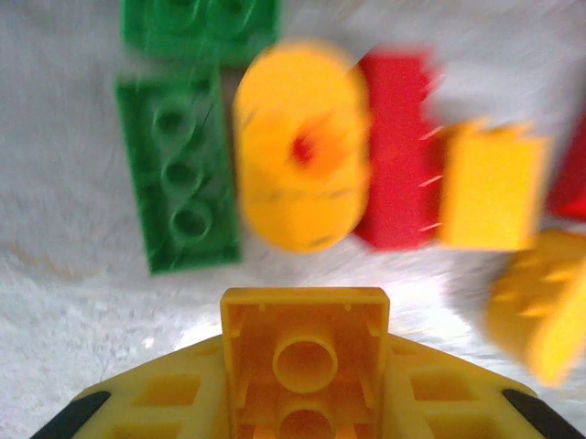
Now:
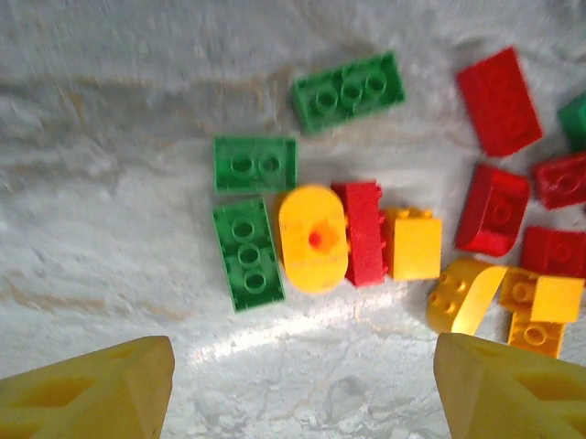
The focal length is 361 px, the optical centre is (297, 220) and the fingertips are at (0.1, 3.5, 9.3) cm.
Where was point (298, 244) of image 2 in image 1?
[270, 156]
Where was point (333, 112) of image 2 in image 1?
out of view
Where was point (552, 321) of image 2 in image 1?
out of view
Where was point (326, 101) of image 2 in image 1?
out of view
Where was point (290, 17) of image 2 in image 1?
out of view
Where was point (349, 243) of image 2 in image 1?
[366, 169]
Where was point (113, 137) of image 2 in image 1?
out of view
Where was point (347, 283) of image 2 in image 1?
[355, 242]
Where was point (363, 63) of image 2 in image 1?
out of view
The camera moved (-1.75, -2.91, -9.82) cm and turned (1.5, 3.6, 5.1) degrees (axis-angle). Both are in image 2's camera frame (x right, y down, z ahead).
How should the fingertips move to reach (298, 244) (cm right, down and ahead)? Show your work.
In image 1: (270, 156)
Lens distortion: small
With the camera's turn undone = (270, 156) rotated by (-1.5, -3.6, -5.1) degrees = (242, 169)
Shift in y = 169 - 244 = -75 px
Pixels from centre = 169 - 220 = -51 px
Depth = (focal length * move down - pixels from centre * move ahead) / shift = (361 * (-2.91) - (-51) * (-9.82)) / (-75) = (-1050.51 - 500.82) / (-75) = -1551.33 / (-75) = 20.7 cm
Right of the camera = (x - centre x) * depth / focal length = (298 - 297) * 20.7 / 361 = 0.1 cm
Down from the camera = (y - centre y) * depth / focal length = (244 - 220) * 20.7 / 361 = 1.4 cm
Offset = (right, down, depth) - fingertips = (0.1, 1.4, 20.7) - (0.1, 3.5, 9.3) = (0.0, -2.1, 11.4) cm
Would the fingertips close on that exact spot? no
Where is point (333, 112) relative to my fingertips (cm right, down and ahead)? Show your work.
In image 1: out of view, so can't triangulate
Depth ≈ 21.6 cm
Right of the camera = (x - centre x) * depth / focal length = (333 - 297) * 21.6 / 361 = 2.2 cm
Down from the camera = (y - centre y) * depth / focal length = (112 - 220) * 21.6 / 361 = -6.5 cm
Offset = (right, down, depth) - fingertips = (2.2, -6.5, 21.6) - (0.1, 3.5, 9.3) = (2.1, -10.0, 12.3) cm
Would the fingertips close on that exact spot? no
